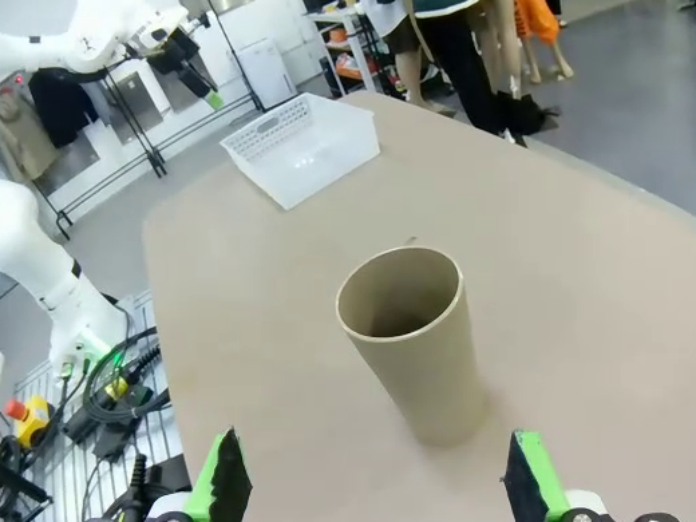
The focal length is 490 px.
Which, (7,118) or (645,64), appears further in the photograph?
(7,118)

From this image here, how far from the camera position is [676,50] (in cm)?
261.0

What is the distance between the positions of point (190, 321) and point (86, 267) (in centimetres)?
278.5

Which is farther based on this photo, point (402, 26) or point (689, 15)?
point (689, 15)

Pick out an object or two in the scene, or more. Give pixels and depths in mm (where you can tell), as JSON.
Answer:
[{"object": "cup", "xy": [408, 339], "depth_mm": 282}, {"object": "basket", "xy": [291, 145]}]

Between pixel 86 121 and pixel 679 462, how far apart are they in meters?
4.049

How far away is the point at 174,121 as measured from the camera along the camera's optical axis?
380.6cm

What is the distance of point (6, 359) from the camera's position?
254.0cm

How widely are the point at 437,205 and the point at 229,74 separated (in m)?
3.732

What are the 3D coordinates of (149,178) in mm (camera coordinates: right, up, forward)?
(-1635, 690, 3744)

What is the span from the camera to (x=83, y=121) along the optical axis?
332.9 cm

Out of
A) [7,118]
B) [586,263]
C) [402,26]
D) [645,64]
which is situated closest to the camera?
[586,263]

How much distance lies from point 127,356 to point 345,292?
0.699m

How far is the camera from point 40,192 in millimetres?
3445

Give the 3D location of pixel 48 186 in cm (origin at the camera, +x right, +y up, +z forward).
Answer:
(-249.2, 65.1, 349.5)

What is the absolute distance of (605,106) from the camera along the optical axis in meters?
2.318

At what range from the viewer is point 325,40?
11.015 ft

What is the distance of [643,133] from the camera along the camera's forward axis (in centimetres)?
203.7
